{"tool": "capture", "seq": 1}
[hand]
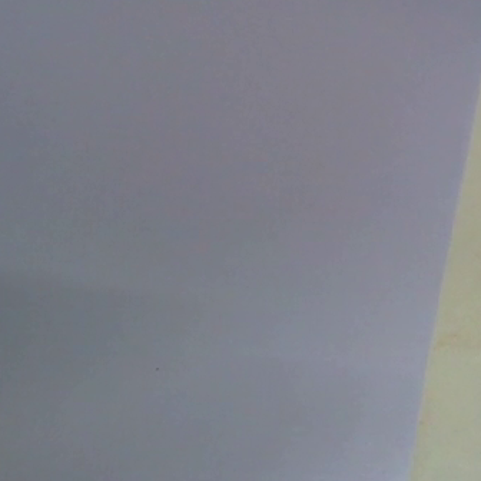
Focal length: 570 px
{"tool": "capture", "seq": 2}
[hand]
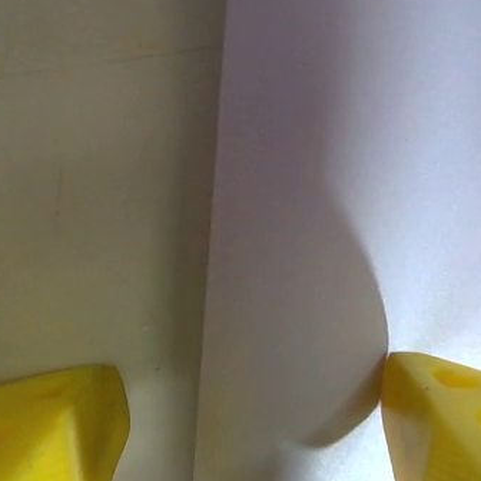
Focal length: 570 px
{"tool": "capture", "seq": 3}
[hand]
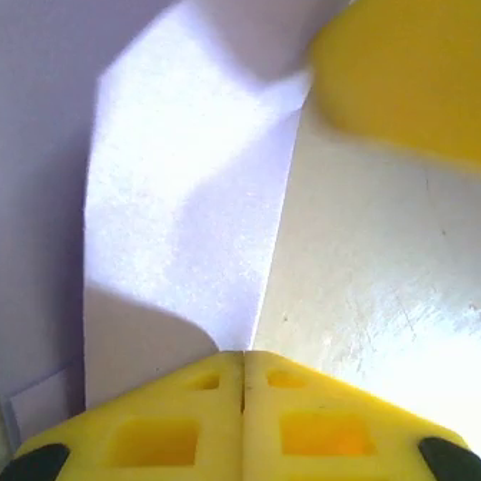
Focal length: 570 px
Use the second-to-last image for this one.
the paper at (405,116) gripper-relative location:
right 3 centimeters / up 4 centimeters / forward 2 centimeters
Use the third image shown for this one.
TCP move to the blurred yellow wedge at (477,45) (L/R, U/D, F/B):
right 2 centimeters / up 6 centimeters / back 1 centimeter
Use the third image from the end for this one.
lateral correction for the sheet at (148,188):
left
